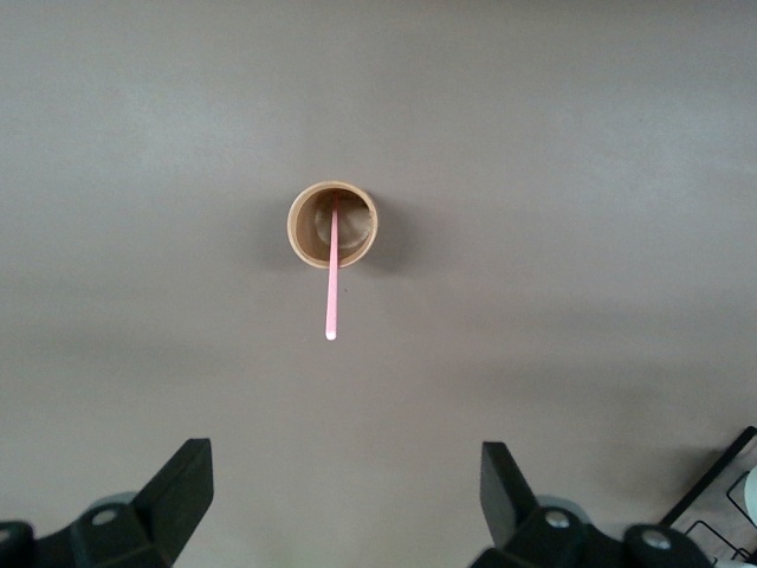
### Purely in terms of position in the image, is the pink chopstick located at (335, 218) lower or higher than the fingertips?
higher

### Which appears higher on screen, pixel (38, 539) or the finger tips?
the finger tips

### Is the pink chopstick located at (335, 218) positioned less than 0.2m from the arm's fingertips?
no

